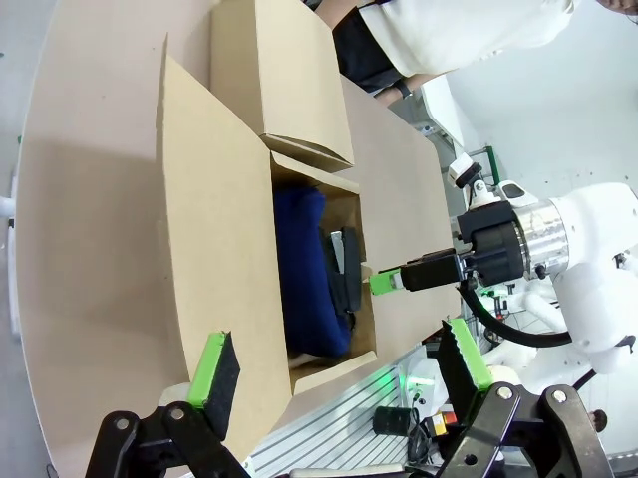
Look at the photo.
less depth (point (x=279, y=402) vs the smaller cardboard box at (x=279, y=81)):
Point (x=279, y=402).
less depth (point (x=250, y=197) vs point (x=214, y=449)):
Point (x=214, y=449).
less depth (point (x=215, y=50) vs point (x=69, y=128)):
Point (x=69, y=128).
